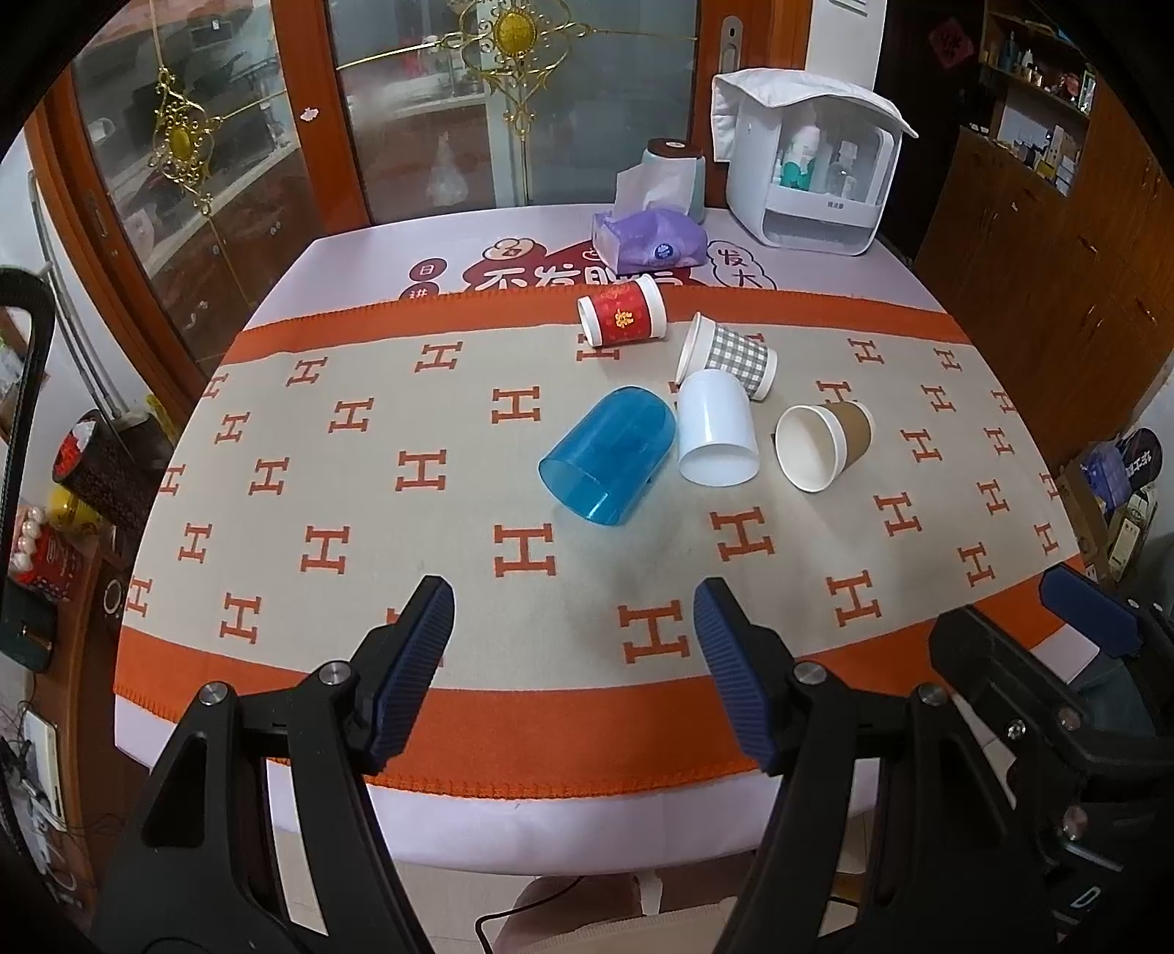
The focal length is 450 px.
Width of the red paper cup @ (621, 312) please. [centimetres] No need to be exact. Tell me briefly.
Around 9 cm across.

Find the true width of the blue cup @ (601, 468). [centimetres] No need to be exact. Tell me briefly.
I'd say 7 cm.

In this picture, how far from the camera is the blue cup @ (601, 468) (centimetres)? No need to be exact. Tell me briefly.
I'd say 33 cm.

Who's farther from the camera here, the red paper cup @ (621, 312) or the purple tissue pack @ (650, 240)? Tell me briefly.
The more distant is the purple tissue pack.

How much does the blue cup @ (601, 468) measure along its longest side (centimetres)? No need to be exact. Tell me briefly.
It's about 12 cm long.

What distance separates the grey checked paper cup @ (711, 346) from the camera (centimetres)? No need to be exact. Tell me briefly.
It's roughly 39 cm from the lens.

